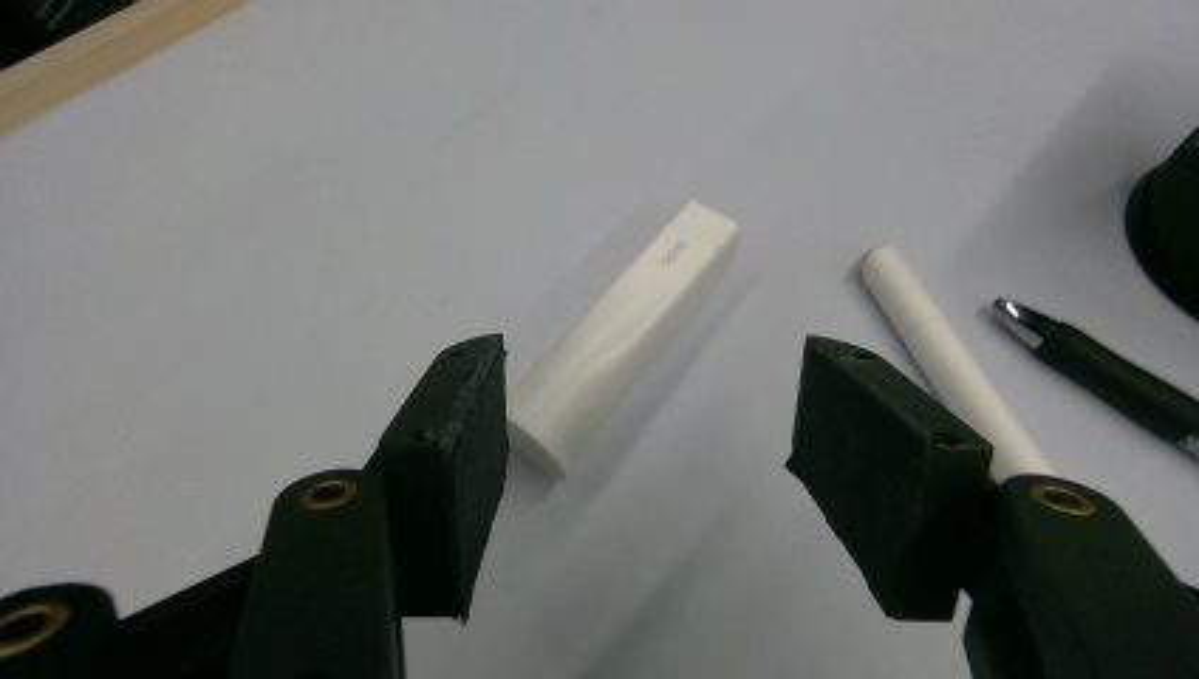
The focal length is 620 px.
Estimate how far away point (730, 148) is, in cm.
22.5
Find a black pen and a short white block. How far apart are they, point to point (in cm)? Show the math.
Black pen: pixel (1118, 383), depth ≈ 16.1 cm
Short white block: pixel (629, 332), depth ≈ 16.5 cm
Difference across the image ≈ 13.0 cm
Depth difference = 16.5 - 16.1 = 0.4 cm
Total distance = √(difference across the image² + depth difference²) = √(13.0² + 0.4²) = 13.0 cm
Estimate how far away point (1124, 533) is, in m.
0.061
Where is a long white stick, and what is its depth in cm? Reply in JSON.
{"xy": [940, 363], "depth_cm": 16.8}
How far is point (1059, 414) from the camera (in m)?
0.166
